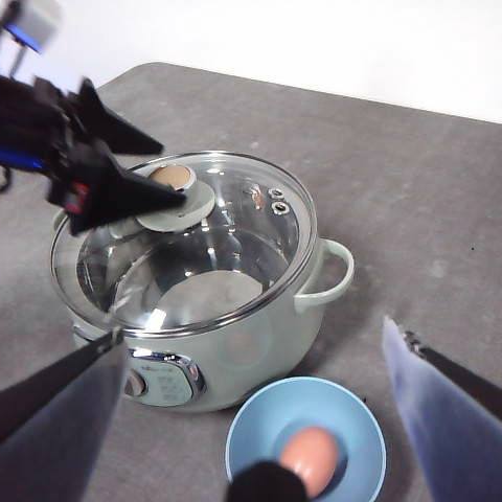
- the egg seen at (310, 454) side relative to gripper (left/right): right
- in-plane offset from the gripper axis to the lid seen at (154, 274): 117 millimeters left, 144 millimeters down
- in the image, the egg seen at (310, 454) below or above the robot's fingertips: below
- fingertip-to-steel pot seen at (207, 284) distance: 413 millimeters
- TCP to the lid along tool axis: 366 millimeters
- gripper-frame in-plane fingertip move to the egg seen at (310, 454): 40 millimeters right, 210 millimeters down
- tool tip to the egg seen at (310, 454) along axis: 171 millimeters
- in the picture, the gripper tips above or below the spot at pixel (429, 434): above
